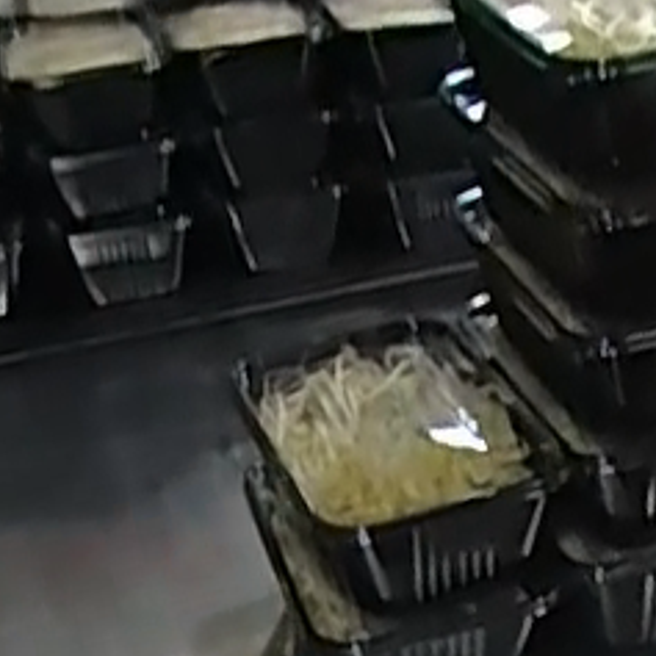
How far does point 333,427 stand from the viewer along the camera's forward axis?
0.721 m

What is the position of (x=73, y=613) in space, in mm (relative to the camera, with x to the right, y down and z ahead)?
(-142, 159, 864)

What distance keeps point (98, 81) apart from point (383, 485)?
53.7cm

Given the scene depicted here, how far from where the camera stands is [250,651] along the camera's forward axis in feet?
2.643

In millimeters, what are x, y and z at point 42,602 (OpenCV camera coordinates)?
(-163, 156, 885)

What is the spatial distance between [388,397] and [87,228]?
1.653ft

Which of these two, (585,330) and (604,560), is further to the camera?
(604,560)

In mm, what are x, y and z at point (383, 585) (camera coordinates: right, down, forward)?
(24, 113, 676)

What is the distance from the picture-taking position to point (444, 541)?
26.34 inches

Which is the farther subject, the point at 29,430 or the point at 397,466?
the point at 29,430

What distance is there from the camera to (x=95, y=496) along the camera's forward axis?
3.325 feet

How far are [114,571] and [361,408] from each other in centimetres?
24.8

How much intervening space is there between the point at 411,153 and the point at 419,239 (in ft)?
0.292

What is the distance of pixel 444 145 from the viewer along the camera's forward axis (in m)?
1.163

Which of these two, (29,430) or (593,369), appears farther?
(29,430)

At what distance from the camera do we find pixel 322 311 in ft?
3.796

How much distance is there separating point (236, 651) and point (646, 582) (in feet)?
0.721

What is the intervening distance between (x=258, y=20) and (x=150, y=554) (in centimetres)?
41.4

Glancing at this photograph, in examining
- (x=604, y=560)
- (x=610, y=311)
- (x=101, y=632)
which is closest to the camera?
(x=610, y=311)

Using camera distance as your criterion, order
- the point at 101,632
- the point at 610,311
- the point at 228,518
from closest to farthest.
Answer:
the point at 610,311 < the point at 101,632 < the point at 228,518

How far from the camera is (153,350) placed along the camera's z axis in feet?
3.807

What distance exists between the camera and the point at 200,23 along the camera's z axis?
117.4 cm

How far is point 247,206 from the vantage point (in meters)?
1.192
